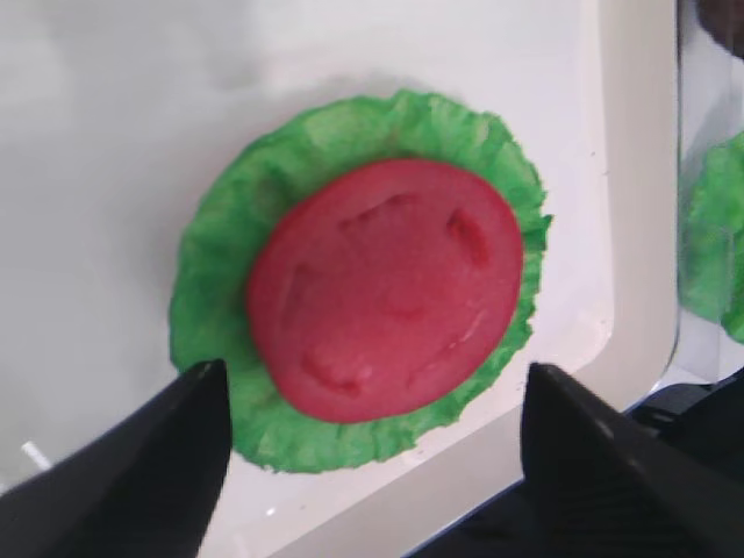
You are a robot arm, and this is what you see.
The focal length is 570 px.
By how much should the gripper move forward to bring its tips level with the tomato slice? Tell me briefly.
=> 35mm.
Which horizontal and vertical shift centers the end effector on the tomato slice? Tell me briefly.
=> Move the gripper 2mm right and 7mm up.
